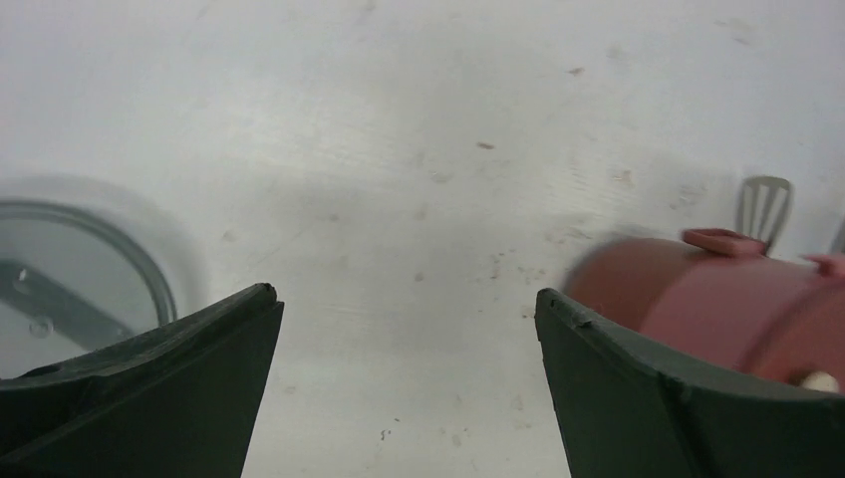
How far forward until the jaws are level with the lid located at (86,296) in inches?
Answer: approximately 2.6 in
Relative to where the hand is now, is the lid located at (86,296) left or right?
Answer: left
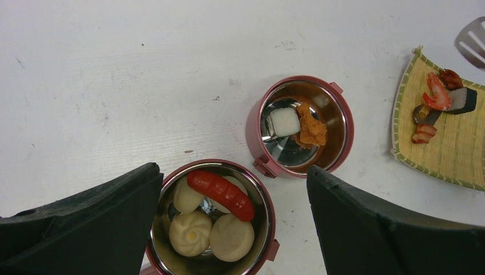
How far forward until the jaws are level with the bowl located at (302,87) in inches?
Answer: approximately 8.4 in
Relative to where the hand is now, is the red sausage located at (206,183) left or right?
Answer: left
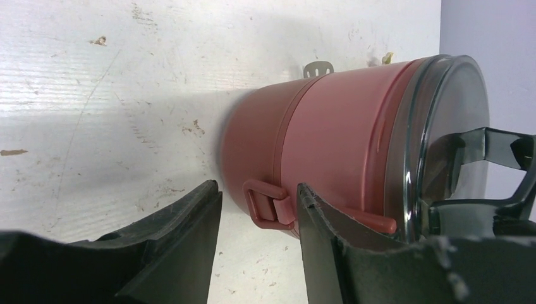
How far forward until the jaws are level with the lid located at (444,110) in inches?
Answer: approximately 1.4 in
Relative to where the hand is now, is the black handle located at (505,148) left or right?
Answer: right
